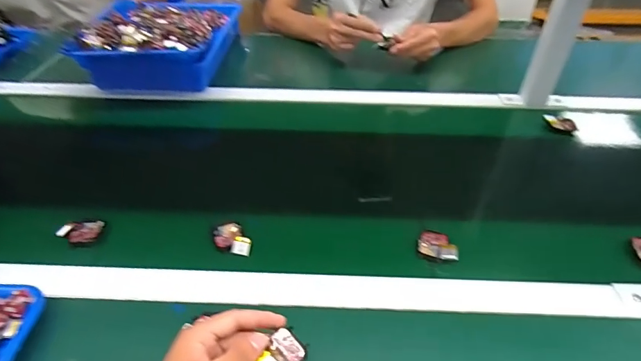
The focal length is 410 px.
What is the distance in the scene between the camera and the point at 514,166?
0.847 meters

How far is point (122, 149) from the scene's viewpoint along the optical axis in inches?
34.10

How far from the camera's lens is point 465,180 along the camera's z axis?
106.3cm

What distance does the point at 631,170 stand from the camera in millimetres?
695

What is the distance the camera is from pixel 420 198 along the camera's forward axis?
1132mm

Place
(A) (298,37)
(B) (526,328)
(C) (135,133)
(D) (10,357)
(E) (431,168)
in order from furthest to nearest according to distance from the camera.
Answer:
(E) (431,168)
(A) (298,37)
(C) (135,133)
(B) (526,328)
(D) (10,357)

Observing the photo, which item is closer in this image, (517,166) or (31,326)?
(31,326)

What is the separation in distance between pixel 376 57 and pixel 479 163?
0.382m

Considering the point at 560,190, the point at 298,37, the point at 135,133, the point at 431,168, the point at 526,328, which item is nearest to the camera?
the point at 526,328

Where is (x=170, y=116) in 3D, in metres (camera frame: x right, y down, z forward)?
(-0.335, -0.142, 0.910)

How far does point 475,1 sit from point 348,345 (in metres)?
0.873

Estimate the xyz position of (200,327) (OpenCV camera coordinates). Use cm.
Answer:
(-10.1, 12.4, 34.5)

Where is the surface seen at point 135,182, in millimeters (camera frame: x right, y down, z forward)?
(-402, 5, 886)

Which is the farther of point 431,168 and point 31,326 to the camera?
point 431,168

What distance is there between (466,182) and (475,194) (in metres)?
0.038

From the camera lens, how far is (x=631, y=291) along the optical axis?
45.6 cm

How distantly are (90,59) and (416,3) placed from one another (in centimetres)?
75.1

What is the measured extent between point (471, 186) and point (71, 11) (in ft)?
3.719

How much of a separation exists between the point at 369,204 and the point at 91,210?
0.681 meters

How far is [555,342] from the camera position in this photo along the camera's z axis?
426mm

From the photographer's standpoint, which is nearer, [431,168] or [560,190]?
[560,190]

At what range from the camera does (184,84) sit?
76.5 centimetres

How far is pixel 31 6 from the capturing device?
1.025m
